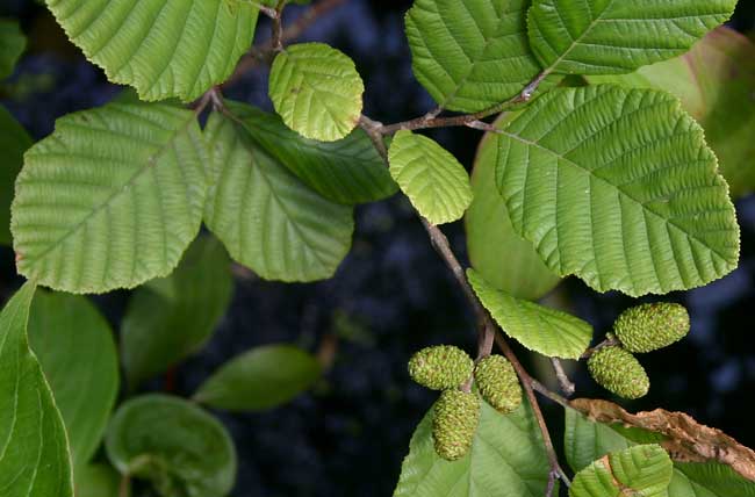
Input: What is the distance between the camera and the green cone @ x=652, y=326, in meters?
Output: Approximately 0.316 meters.
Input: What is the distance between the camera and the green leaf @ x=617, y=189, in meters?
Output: Approximately 0.317 meters.
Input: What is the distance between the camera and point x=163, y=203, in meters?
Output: Approximately 0.356 meters.
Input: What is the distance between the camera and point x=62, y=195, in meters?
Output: Approximately 0.346 meters.
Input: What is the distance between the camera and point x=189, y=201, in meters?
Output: Approximately 0.359 meters.
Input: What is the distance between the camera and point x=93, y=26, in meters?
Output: Approximately 0.307 meters.
